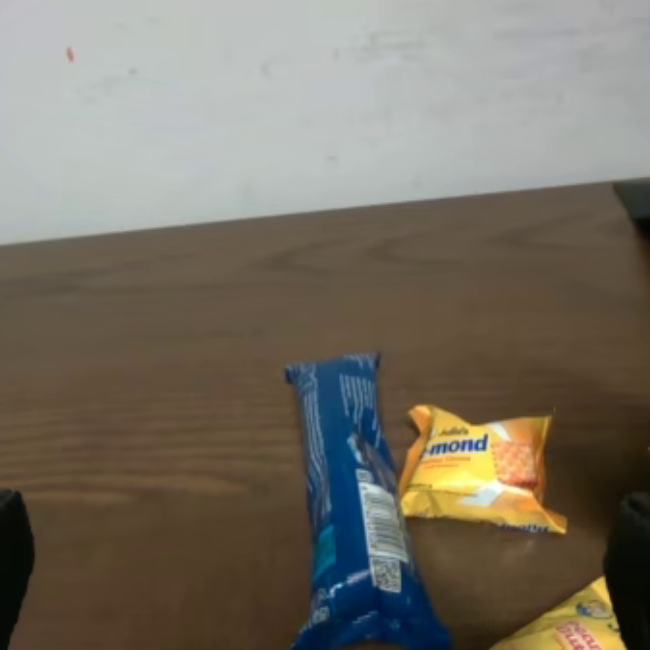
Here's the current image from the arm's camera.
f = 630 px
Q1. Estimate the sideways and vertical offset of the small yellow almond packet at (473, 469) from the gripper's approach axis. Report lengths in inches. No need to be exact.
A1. right 3 / down 5

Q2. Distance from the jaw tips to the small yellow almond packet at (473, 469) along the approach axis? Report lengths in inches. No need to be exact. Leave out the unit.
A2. 6

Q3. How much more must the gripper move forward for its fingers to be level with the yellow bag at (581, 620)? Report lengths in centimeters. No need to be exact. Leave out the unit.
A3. 8

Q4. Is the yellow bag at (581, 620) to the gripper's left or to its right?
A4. right

